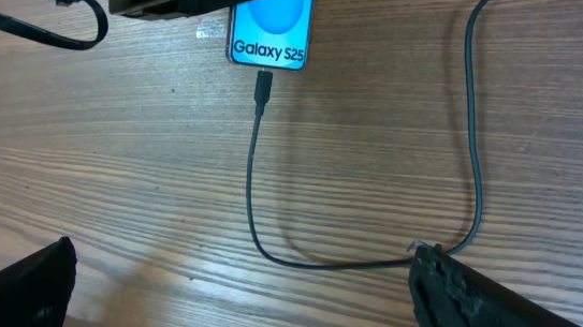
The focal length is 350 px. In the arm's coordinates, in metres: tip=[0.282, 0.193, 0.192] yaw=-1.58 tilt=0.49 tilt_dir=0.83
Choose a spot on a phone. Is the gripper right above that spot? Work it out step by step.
Phone: pixel (272, 19)
Where the gripper would land: (337, 150)
Offset right in the picture ≈ -0.046 m
Offset up in the picture ≈ 0.101 m
Picture right, in the arm's axes = (cos(yaw), sin(yaw)) = (cos(-1.58), sin(-1.58)) = (-0.009, -1.000)
Picture up, in the arm's axes = (-sin(yaw), cos(yaw)) = (1.000, -0.009)
Move = offset right × picture right + offset up × picture up = -0.046 × (-0.009, -1.000) + 0.101 × (1.000, -0.009) = (0.101, 0.045) m
New position = tip + move = (0.282, 0.193) + (0.101, 0.045) = (0.383, 0.238) m
Length of the move = √(0.101² + 0.045²) = 0.111 m
Lined up (within 0.02 m)? 0.111 ≥ 0.02, so no
